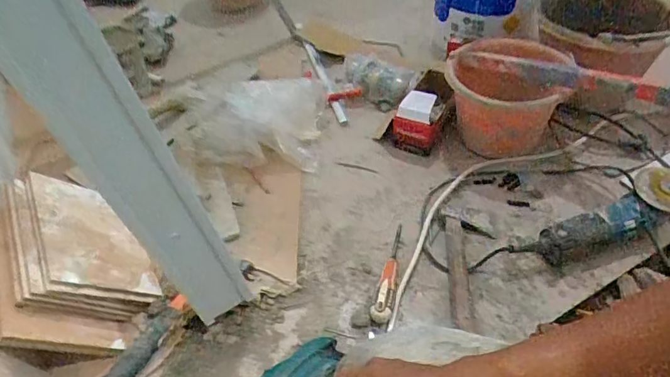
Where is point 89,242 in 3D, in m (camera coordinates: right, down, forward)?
(-0.381, 0.083, 0.748)

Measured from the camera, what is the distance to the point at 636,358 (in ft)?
1.208

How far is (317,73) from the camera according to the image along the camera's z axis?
1180 mm

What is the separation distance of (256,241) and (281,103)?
0.355 m

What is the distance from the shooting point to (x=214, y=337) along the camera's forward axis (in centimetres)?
72.5

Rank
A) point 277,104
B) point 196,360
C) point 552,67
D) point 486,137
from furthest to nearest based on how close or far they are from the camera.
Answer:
point 277,104, point 486,137, point 552,67, point 196,360

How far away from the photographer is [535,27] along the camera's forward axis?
1035mm

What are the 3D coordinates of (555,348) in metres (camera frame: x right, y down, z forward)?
(0.178, 0.129, 0.390)

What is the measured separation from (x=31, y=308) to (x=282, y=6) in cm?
89.6

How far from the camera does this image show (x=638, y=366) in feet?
1.206

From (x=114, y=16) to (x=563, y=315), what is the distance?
1223 millimetres

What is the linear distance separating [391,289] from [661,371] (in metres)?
0.406

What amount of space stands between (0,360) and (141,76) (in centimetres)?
71.7

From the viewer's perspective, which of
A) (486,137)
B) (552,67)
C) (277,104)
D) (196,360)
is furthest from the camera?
(277,104)

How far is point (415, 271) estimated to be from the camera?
2.581 feet

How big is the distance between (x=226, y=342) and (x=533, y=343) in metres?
0.472

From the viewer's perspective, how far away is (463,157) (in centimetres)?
94.1

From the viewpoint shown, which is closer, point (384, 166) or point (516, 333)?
point (516, 333)

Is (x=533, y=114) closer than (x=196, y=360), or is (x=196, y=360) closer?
(x=196, y=360)

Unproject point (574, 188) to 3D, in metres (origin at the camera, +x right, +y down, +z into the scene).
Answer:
(0.438, 0.001, 0.882)

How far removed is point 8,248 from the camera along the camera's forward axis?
0.676 m

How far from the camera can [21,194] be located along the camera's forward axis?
751 mm

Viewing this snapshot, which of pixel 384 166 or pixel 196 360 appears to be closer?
pixel 196 360
